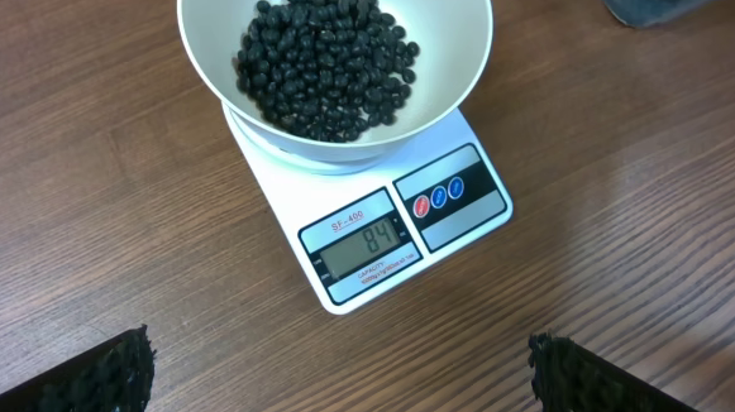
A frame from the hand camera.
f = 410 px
Give the distance from the end effector fingertips to the bowl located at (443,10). (Unit: cm)
Answer: It's 24.0 cm.
Could you estimate how far the small white scale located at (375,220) is from the fingertips of the gripper? (Unit: cm)
Answer: 18.2 cm away.
